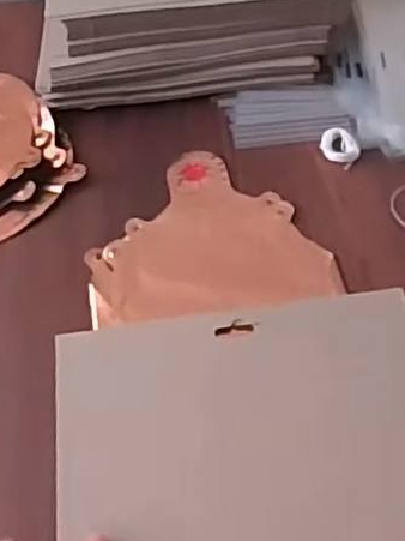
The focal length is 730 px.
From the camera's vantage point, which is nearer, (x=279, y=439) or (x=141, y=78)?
(x=279, y=439)

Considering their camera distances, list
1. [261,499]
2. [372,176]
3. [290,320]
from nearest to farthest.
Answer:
[261,499] → [290,320] → [372,176]

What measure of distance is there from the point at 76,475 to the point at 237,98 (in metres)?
0.276

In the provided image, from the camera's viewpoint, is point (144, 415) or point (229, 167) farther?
point (229, 167)

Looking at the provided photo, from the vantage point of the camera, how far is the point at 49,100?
0.511 meters

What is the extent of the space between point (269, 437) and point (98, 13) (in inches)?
11.64

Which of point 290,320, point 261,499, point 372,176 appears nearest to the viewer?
point 261,499

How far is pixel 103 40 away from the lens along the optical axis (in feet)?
1.608

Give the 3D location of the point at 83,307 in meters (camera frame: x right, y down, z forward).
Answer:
(-0.070, 0.021, 0.433)

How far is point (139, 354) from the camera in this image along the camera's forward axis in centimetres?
41.4

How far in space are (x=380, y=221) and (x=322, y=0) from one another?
0.159 meters

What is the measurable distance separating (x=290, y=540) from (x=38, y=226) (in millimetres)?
239

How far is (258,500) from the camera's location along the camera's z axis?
0.378 m

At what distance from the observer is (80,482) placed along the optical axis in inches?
14.86

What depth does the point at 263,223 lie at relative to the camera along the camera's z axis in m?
0.461

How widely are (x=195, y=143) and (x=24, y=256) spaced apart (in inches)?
5.45

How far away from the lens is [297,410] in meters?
0.398

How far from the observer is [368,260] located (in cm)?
44.0

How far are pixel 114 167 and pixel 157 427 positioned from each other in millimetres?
183

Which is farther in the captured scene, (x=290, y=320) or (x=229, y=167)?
(x=229, y=167)

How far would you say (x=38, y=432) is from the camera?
15.64 inches

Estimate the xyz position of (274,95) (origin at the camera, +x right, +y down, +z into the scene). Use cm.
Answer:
(5.2, -12.5, 50.9)

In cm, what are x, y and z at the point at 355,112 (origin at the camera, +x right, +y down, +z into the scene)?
(10.5, -10.8, 48.9)
